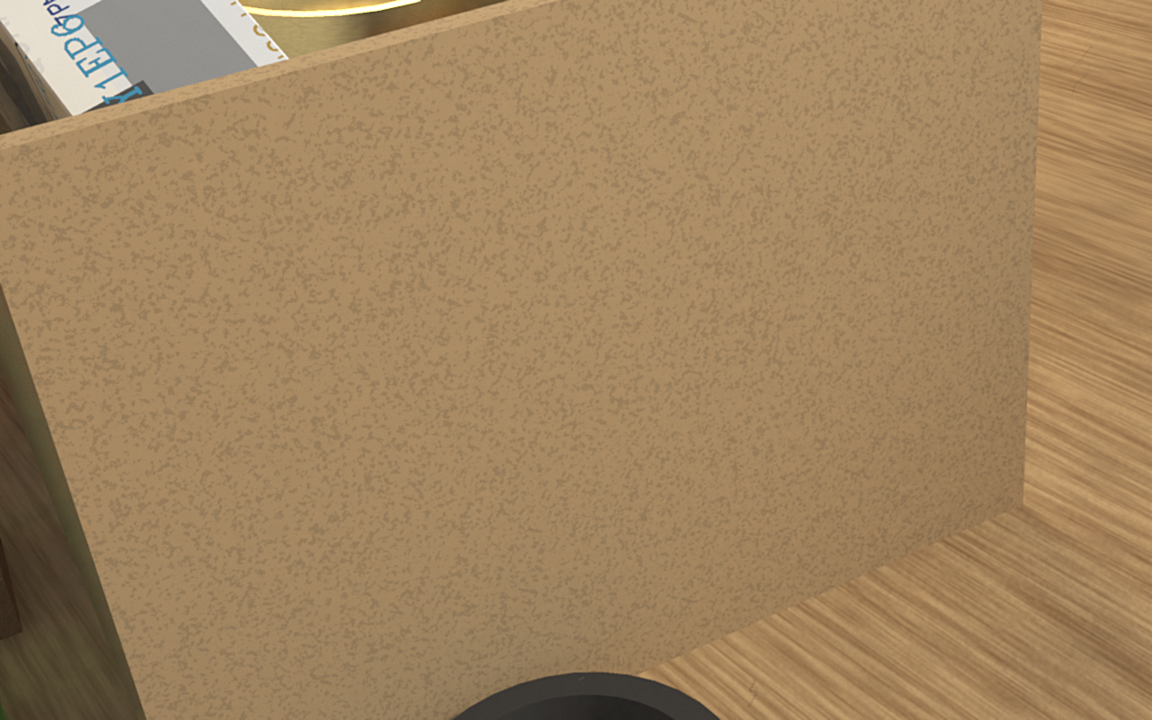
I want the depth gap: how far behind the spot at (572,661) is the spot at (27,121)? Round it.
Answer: Approx. 0.09 metres
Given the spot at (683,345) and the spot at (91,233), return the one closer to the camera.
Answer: The spot at (91,233)
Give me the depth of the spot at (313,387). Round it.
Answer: Approx. 0.40 metres
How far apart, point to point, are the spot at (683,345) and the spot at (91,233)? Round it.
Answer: Approx. 0.17 metres
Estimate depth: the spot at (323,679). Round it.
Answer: Approx. 0.44 metres
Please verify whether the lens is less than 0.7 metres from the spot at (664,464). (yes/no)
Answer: Yes
